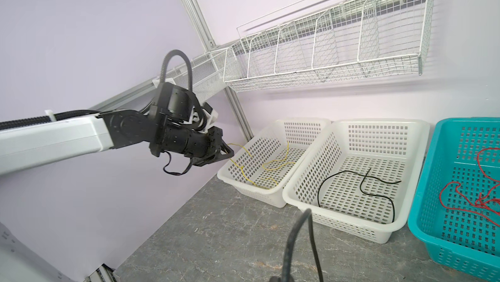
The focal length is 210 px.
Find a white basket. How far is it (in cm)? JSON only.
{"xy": [384, 146], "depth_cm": 62.4}
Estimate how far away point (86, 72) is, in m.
0.603
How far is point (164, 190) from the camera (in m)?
0.808
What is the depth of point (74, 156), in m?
0.341
